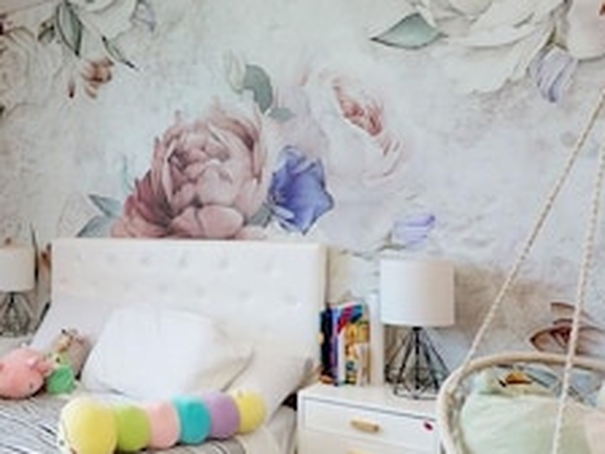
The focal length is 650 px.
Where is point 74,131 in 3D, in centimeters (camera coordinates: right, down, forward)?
(-123, -52, 330)

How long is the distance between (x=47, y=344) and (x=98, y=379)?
15.2 inches

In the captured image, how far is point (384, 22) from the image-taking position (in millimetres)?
2724

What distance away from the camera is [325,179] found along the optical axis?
281 centimetres

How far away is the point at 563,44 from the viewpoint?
2.53 metres

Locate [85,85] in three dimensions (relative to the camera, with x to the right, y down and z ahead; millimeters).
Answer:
(-1154, -750, 3259)

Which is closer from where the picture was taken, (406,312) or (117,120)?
(406,312)

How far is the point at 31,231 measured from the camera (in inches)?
135

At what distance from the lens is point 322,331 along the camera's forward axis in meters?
2.70

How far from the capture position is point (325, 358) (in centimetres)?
269

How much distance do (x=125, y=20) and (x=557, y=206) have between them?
2.06 meters

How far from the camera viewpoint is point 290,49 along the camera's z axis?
2862 mm

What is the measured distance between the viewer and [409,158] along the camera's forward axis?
2702 mm

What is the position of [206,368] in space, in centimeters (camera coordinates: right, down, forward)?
(-38, 53, 244)

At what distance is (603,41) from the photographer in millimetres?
2484

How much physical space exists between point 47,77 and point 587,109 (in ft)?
8.09

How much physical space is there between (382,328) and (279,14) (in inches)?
53.9

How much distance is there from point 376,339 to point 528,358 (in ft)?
1.88

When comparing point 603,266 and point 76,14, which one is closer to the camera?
point 603,266

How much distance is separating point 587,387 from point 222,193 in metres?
1.52

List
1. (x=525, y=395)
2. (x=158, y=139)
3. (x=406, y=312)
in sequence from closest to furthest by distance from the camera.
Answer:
1. (x=525, y=395)
2. (x=406, y=312)
3. (x=158, y=139)

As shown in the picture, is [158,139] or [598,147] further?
[158,139]

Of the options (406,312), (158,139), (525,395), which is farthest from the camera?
(158,139)
